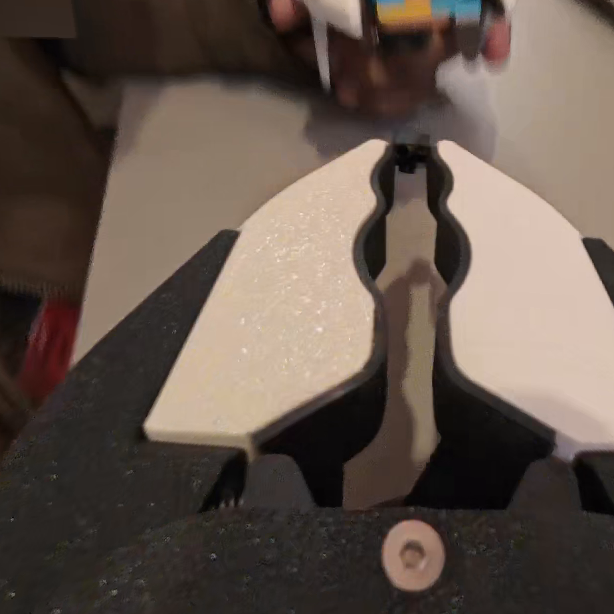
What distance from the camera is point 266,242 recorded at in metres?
0.096

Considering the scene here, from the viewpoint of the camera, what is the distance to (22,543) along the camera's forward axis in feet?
0.222

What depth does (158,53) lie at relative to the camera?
1.157 feet

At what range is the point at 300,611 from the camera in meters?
0.055

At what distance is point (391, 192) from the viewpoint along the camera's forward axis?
0.116 meters

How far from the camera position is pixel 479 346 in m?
0.075

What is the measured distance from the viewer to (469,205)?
97 mm
